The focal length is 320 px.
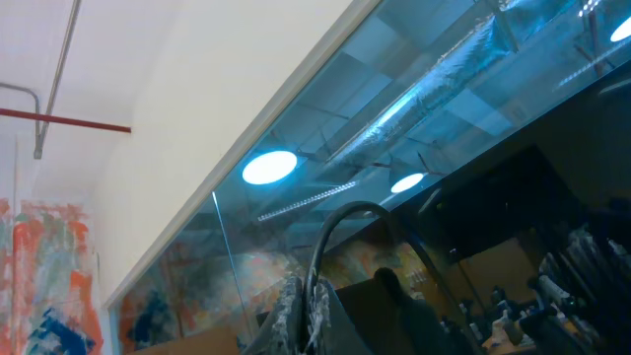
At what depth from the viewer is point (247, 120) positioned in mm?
1106

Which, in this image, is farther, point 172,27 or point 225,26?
point 172,27

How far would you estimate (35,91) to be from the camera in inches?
70.22

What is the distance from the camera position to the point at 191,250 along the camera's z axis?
2711 mm

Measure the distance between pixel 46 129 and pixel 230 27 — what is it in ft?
5.123

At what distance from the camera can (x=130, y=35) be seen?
5.059ft

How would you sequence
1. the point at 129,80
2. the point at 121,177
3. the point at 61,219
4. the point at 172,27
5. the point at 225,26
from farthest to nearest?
the point at 61,219 > the point at 121,177 > the point at 129,80 > the point at 172,27 > the point at 225,26

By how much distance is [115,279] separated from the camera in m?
2.030

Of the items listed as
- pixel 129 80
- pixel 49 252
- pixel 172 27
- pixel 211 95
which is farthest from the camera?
pixel 49 252

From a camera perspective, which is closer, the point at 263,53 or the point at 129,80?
the point at 263,53

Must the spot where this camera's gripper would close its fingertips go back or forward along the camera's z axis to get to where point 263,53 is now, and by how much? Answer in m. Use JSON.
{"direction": "forward", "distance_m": 0.945}

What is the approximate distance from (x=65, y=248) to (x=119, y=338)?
2.450 ft

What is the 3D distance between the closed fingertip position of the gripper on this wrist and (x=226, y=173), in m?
1.233

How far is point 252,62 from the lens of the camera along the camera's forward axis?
1081 millimetres

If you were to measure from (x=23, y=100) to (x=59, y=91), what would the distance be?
28.1 centimetres

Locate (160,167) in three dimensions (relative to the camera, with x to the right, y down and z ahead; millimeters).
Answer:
(-767, -51, 1603)

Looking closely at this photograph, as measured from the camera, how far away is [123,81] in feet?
5.706

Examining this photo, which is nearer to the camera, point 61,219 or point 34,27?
point 34,27

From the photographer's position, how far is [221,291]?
2.756 metres

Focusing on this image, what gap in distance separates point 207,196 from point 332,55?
80.5cm

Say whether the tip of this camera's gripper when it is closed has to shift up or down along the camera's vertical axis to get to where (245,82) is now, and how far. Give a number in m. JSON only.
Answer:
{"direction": "up", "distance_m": 0.366}

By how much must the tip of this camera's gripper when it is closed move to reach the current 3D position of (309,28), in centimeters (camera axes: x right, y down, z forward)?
(-1.0, -45.8, 80.9)

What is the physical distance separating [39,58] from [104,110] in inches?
14.56

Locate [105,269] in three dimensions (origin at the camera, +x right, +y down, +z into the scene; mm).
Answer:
(-1439, 639, 2197)

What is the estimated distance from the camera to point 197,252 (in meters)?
2.747

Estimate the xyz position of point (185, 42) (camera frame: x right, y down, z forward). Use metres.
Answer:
(-0.561, -0.593, 1.405)

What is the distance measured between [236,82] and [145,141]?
877 mm
